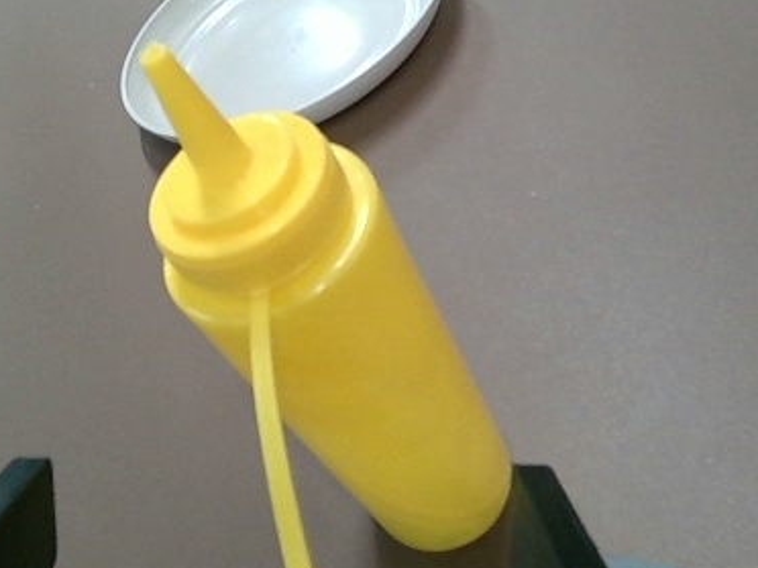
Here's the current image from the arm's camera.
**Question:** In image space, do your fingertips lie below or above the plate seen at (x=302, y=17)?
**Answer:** below

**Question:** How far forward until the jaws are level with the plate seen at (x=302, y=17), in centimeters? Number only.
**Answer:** 31.6

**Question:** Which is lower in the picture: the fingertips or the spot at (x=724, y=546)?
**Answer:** the spot at (x=724, y=546)

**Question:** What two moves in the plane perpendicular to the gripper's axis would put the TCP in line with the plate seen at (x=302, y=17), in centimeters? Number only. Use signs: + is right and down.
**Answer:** -0.9, -12.8

